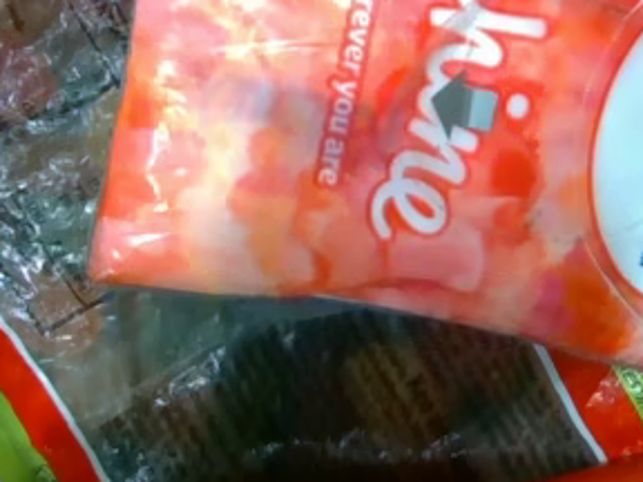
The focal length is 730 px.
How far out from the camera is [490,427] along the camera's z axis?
114 mm

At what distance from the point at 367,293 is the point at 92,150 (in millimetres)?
46

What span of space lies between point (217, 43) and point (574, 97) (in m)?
0.037

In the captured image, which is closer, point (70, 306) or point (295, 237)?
point (295, 237)

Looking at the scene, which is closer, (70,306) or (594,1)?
(594,1)

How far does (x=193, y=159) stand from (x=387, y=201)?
0.020m

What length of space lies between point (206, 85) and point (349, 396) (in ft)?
0.193

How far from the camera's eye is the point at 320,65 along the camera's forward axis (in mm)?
72

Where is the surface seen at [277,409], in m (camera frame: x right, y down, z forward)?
(-0.007, 0.026, 0.113)

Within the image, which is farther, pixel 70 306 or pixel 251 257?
pixel 70 306

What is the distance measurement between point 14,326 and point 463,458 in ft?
0.234

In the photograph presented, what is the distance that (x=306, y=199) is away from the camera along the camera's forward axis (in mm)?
76

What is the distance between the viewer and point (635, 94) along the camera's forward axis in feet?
0.247

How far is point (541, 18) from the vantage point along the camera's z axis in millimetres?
73

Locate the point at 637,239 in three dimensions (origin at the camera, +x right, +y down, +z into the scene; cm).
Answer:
(3.6, 0.0, 7.9)

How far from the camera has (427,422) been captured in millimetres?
113

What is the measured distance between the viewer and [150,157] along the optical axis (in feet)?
0.244

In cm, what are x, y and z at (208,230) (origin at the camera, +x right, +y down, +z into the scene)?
(-1.2, -0.1, 7.6)

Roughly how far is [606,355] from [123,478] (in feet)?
0.240

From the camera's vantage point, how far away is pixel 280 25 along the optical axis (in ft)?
0.235

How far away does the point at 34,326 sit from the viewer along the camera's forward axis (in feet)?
0.358
